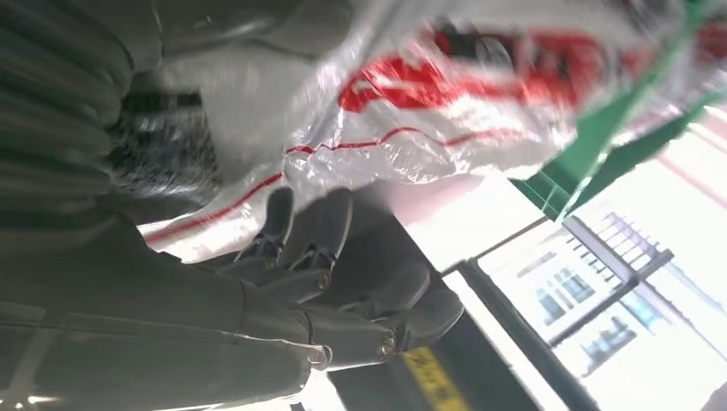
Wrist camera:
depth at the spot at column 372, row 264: 16 in
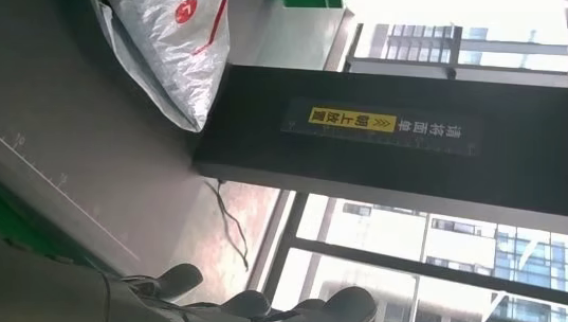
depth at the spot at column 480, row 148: 18 in
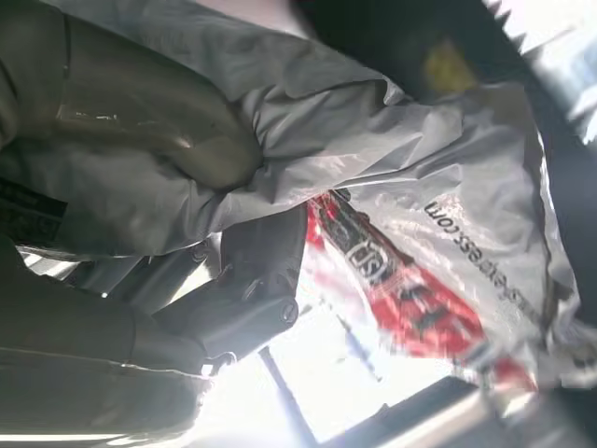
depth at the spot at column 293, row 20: 15 in
